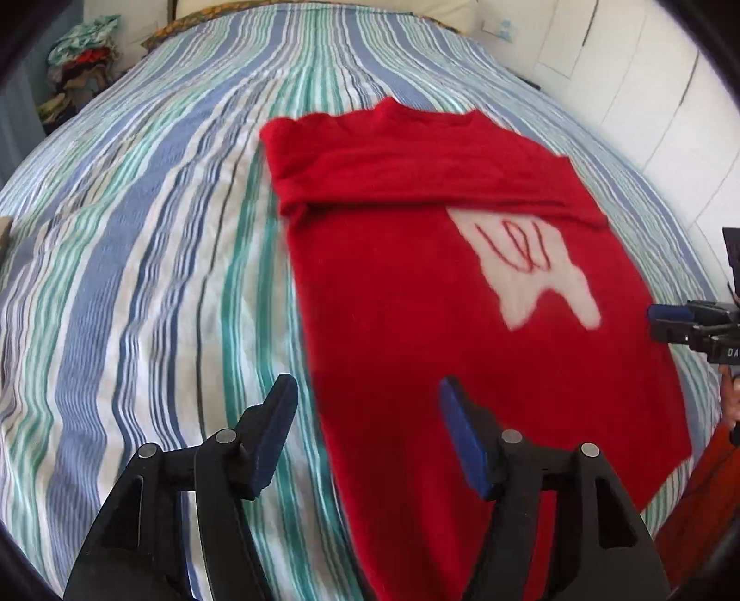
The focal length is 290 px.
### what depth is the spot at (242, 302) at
Roughly 144 mm

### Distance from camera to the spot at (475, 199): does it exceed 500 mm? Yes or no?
No

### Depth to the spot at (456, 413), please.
Roughly 91 mm

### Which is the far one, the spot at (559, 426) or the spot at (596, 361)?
The spot at (596, 361)

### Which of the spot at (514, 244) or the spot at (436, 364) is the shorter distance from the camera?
The spot at (436, 364)

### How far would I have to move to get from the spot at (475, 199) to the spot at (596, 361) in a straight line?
Roughly 158 mm

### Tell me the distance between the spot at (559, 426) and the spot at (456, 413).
Roughly 92 mm

